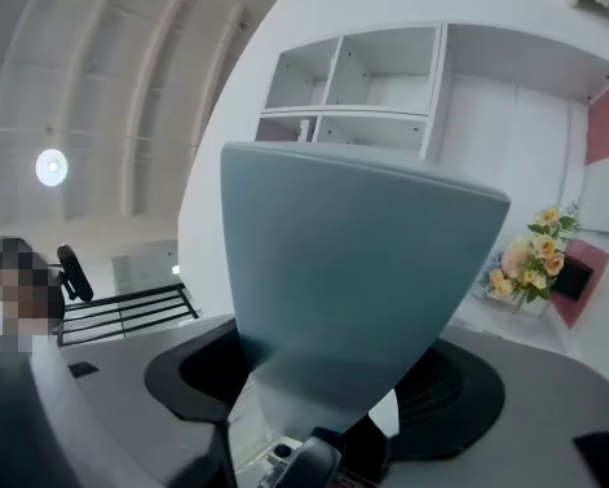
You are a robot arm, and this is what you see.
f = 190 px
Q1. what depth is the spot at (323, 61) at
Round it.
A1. 60 centimetres.

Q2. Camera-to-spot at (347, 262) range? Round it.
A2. 6 centimetres.

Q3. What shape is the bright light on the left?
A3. Round

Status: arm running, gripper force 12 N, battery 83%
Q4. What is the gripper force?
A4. The gripper force is 12 N.

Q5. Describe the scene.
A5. A large grey-blue panel-like object fills the middle of the view, with dark gripper parts below it. Behind it are white open shelves, with a bunch of flowers on the right. On the left are a black rack and a partly visible person whose face is pixelated.

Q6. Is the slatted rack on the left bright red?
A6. No, it's black.

